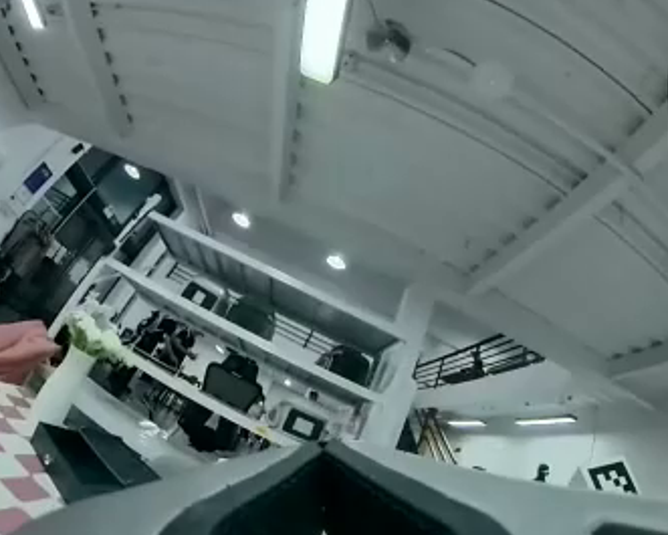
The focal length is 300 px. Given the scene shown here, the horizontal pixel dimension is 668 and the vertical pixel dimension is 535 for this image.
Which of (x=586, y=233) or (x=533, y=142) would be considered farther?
(x=586, y=233)

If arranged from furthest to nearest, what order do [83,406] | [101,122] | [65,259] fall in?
[65,259], [101,122], [83,406]

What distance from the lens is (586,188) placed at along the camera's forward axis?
1.594 meters

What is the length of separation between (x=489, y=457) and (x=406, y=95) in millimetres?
6794

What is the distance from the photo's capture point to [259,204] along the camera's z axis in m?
2.879

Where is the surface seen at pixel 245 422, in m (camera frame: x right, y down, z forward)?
(-0.468, 0.824, 1.452)

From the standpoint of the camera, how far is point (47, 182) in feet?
12.264

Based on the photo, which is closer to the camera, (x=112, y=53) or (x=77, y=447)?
(x=77, y=447)

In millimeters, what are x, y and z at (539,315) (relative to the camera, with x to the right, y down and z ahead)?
(2181, 477, 2881)

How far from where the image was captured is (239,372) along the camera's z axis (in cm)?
248.3

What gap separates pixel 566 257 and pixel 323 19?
2.393 metres

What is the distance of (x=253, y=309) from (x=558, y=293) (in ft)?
8.850

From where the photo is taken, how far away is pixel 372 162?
7.532 ft

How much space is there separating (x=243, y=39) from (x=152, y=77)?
3.787ft

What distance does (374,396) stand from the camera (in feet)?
5.752

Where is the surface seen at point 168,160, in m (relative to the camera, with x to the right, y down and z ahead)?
(-1.751, -1.177, 2.946)

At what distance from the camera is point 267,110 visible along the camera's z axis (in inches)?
87.64

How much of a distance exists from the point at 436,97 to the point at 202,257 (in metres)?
1.930

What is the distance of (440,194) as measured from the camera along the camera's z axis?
89.45 inches

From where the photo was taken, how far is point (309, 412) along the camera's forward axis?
170.0 centimetres

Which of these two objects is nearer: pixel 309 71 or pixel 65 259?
pixel 309 71

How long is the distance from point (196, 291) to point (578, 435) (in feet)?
19.720

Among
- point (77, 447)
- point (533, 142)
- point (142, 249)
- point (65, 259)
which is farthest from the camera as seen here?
point (142, 249)
